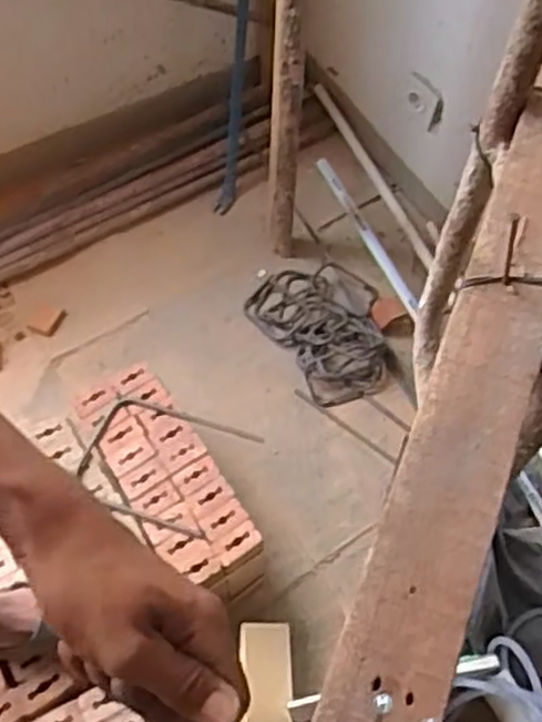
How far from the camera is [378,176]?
5.583 ft

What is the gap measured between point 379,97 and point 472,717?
3.716ft

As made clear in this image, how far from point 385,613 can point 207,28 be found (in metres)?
1.41

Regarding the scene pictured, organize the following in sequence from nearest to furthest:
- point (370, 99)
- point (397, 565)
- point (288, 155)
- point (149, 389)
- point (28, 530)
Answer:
point (28, 530)
point (397, 565)
point (149, 389)
point (288, 155)
point (370, 99)

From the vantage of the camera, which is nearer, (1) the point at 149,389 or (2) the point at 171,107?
(1) the point at 149,389

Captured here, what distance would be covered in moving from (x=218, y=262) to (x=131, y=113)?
1.242 ft

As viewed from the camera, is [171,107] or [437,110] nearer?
[437,110]

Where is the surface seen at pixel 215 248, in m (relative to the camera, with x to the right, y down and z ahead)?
(-0.110, -0.228, 1.654)

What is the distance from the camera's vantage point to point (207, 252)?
1646 millimetres

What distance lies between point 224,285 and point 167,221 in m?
0.20

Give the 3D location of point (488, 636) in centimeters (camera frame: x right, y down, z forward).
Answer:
(31.0, 38.8, 115.9)

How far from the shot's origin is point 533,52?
500 mm

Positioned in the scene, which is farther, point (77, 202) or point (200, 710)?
point (77, 202)

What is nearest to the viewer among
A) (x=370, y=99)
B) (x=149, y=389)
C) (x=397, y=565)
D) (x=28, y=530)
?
(x=28, y=530)

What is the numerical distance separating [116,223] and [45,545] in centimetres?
137.5

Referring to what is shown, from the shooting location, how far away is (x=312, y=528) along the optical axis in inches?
54.91

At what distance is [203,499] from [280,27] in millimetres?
698

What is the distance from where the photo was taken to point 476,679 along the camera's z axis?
1047 mm

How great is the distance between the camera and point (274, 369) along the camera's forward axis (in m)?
1.52

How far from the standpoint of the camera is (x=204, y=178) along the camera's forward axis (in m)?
1.70

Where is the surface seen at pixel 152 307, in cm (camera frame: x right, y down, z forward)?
(-22.5, -10.5, 159.3)

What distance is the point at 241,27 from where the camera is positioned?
1.60 m

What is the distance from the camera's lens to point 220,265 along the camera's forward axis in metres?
1.63
